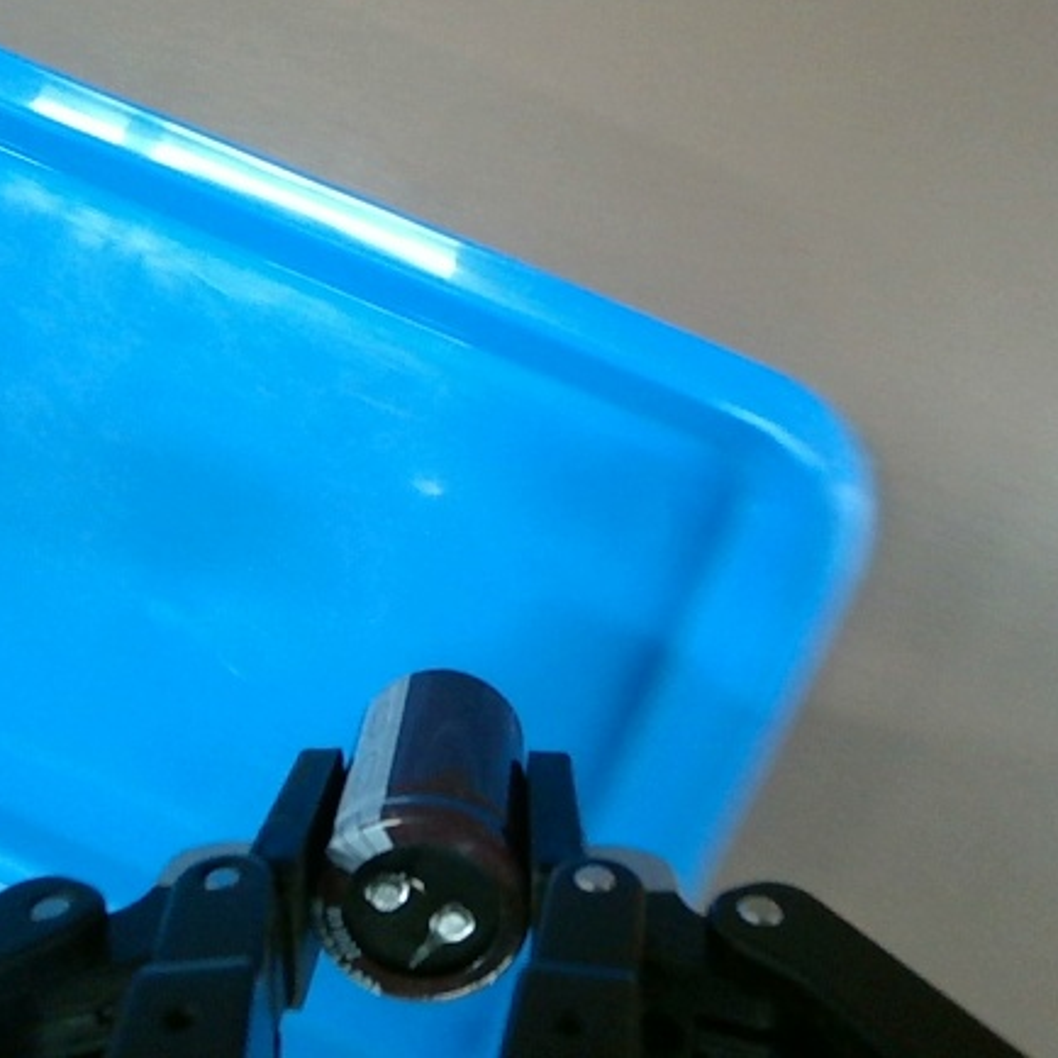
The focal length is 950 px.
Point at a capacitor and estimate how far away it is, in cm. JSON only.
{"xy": [425, 898], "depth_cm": 12.1}
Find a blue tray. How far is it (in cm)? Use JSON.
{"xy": [123, 447], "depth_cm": 27.2}
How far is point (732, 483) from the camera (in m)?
0.254
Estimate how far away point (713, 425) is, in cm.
23.8
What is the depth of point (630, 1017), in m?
0.087
